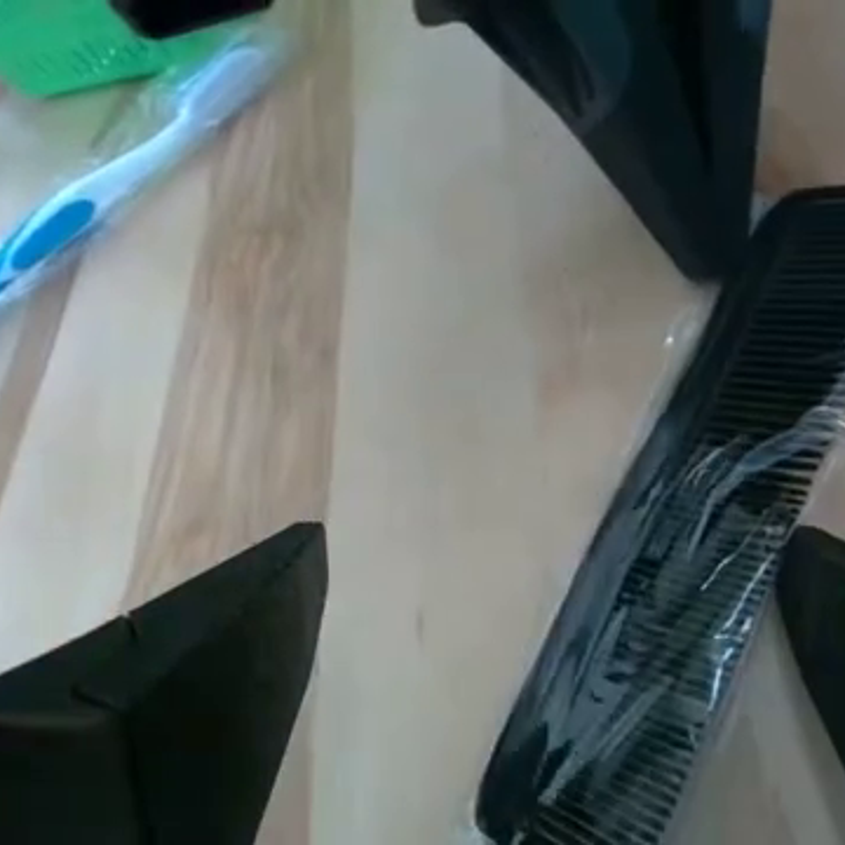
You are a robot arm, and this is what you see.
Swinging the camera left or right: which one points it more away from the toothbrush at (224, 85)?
Right.

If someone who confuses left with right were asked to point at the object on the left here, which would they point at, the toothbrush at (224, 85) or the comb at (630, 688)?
The comb.

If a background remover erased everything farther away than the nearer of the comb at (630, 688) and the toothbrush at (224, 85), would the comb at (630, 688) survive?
Yes.

